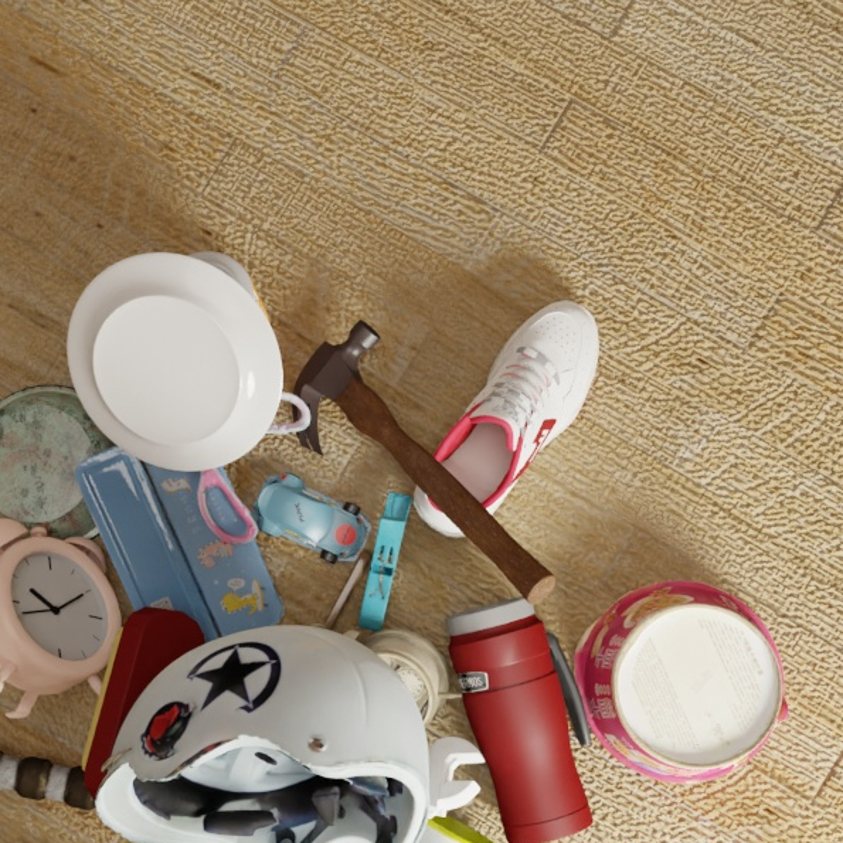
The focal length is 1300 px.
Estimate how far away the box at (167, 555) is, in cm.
115.5
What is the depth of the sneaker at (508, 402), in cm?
112.2
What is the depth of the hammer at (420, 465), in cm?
108.5
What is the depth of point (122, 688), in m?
1.092
